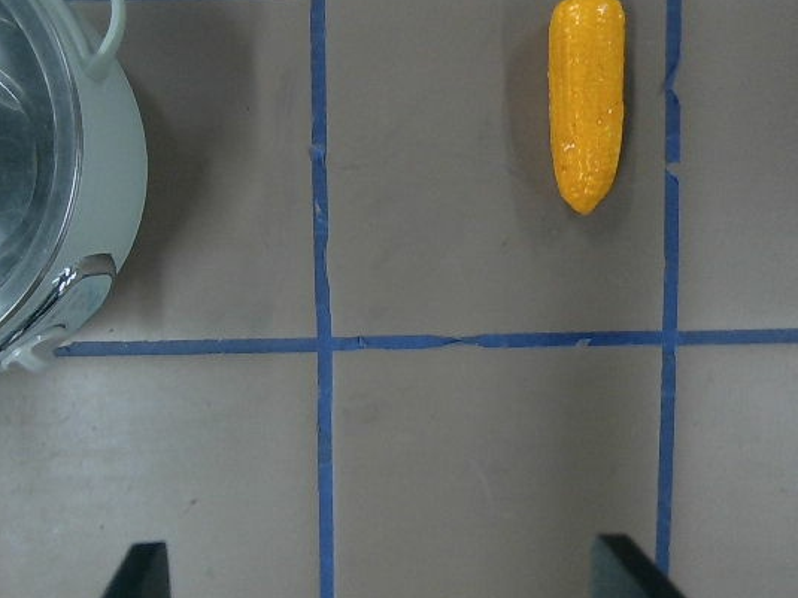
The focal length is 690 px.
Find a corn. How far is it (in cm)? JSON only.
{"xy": [586, 27], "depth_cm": 41.8}
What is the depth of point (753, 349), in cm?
47.5
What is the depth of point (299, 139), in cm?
46.4
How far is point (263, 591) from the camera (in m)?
0.493
